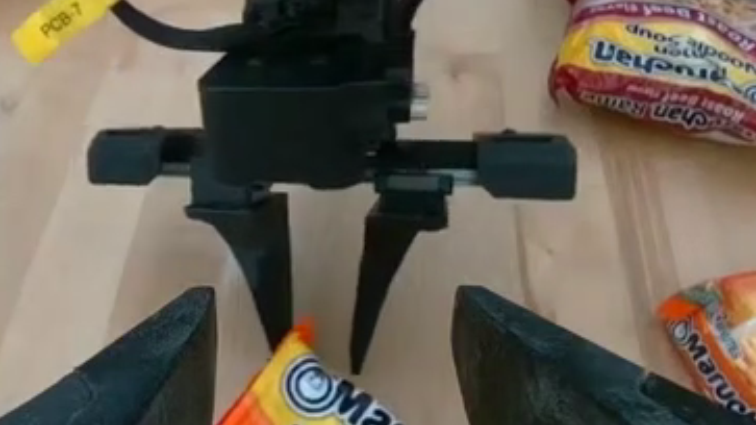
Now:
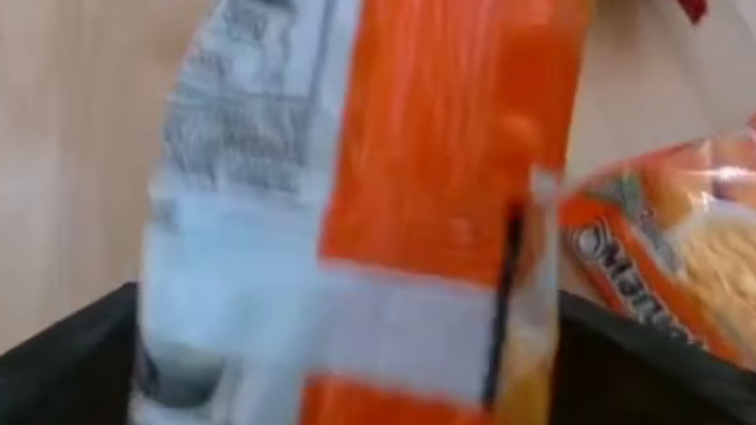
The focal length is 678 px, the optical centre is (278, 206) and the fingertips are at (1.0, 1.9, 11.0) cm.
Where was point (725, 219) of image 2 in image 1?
out of view
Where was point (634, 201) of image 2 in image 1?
[712, 306]
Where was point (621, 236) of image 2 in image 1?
[701, 330]
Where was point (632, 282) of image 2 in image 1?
[707, 364]
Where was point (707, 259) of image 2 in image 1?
out of view
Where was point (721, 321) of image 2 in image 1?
out of view
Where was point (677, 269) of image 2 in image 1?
[737, 357]
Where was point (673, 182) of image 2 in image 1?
[744, 296]
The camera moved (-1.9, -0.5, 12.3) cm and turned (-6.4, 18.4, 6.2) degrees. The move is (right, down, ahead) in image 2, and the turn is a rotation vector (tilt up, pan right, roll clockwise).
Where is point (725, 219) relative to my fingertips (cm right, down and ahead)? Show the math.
In image 1: out of view, so can't triangulate
Depth ≈ 18.5 cm
Right of the camera ≈ 12.4 cm
Down from the camera ≈ 0.4 cm
Offset = (right, down, depth) − fingertips = (12.4, 0.4, 18.5) − (1.0, 1.9, 11.0) = (11.4, -1.5, 7.5) cm
Between the fingers? no
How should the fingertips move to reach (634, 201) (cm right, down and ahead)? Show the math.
In image 1: (712, 306)
Lens distortion: small
With the camera's turn undone = (712, 306) rotated by (6.4, -18.4, -6.2) degrees = (451, 191)
Disparity in x = 451 − 634 = -183 px
Pixels from centre = 451 − 278 = 173 px
Depth = (focal length × move right − pixels from centre × move ahead) / disparity = (678 × (-1.9) − 173 × 12.3) / (-183) = (-1288.2 − 2127.9) / (-183) = -3416.1 / (-183) = 18.7 cm
Right of the camera = (x − centre x) × depth / focal length = (634 − 278) × 18.7 / 678 = 9.8 cm
Down from the camera = (y − centre y) × depth / focal length = (201 − 206) × 18.7 / 678 = -0.1 cm
Offset = (right, down, depth) − fingertips = (9.8, -0.1, 18.7) − (1.0, 1.9, 11.0) = (8.8, -2.0, 7.7) cm
Between the fingers? no
